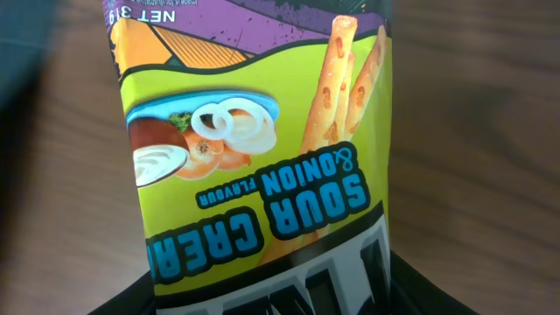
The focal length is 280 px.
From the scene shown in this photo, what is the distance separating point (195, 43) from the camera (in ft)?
0.209

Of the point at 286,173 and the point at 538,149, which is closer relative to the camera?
the point at 286,173

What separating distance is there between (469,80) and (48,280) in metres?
0.315

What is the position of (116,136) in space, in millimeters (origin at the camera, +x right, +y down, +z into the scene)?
(-117, -15, 206)

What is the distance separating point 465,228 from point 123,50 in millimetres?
179

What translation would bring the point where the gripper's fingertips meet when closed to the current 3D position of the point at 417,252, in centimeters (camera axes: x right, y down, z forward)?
(8.0, 2.0, 6.5)

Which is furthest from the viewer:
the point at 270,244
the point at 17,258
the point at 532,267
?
the point at 17,258

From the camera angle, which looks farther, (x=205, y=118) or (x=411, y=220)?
(x=411, y=220)

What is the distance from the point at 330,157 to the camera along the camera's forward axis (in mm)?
62

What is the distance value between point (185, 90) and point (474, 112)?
16.5cm

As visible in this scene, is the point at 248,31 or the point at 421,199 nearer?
the point at 248,31

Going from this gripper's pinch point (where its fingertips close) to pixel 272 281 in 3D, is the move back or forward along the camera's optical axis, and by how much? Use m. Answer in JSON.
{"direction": "back", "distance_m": 0.038}

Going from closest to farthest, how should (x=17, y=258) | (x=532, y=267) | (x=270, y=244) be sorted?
(x=270, y=244) < (x=532, y=267) < (x=17, y=258)

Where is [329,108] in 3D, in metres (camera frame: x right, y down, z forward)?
(0.012, -0.011, 0.063)

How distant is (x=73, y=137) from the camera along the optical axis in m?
0.214

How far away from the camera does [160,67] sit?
0.204ft

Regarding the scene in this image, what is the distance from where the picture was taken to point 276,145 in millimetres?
61

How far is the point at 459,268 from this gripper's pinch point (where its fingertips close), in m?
0.121

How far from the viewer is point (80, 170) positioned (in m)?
0.210

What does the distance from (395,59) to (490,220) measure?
10.6 centimetres

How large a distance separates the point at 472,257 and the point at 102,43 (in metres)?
0.285

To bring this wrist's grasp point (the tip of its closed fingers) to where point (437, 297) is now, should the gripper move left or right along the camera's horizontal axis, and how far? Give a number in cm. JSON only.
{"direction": "right", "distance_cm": 3.6}

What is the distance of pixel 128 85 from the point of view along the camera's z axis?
0.202 ft

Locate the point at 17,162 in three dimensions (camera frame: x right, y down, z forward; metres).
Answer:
(-0.206, 0.005, 0.222)

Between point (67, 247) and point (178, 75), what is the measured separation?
0.215 m

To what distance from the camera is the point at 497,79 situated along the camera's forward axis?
159 millimetres

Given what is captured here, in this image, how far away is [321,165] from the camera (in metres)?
0.062
